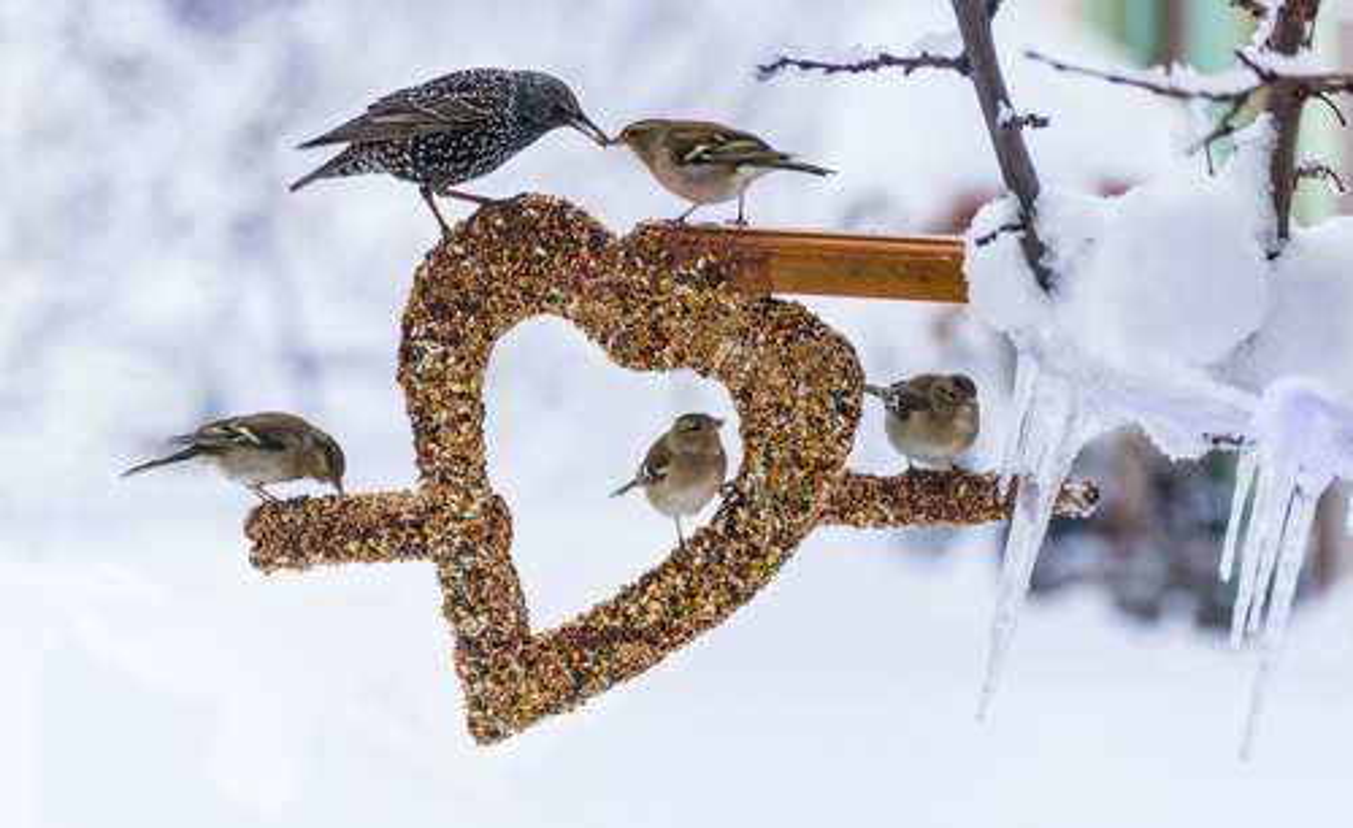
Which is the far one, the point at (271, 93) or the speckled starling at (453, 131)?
The point at (271, 93)
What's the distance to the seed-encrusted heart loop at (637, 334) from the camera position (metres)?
Approximately 1.007 m
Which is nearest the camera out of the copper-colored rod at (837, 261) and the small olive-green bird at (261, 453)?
The copper-colored rod
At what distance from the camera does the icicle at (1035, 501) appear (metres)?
Approximately 0.912 m
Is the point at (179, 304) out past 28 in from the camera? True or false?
True
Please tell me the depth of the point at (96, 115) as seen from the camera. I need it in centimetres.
Approximately 150.3 cm
